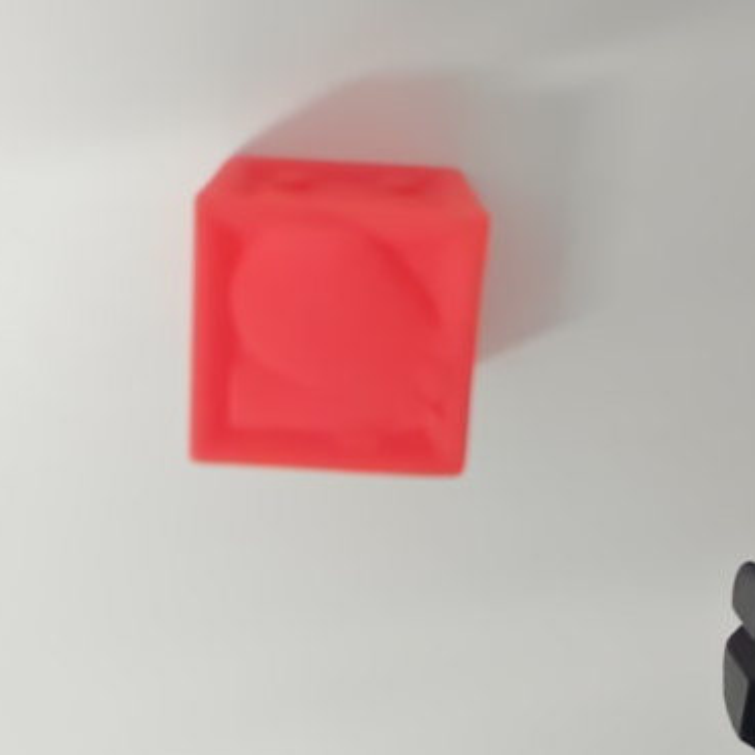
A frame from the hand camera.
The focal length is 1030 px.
the red cube - width = 2 inches
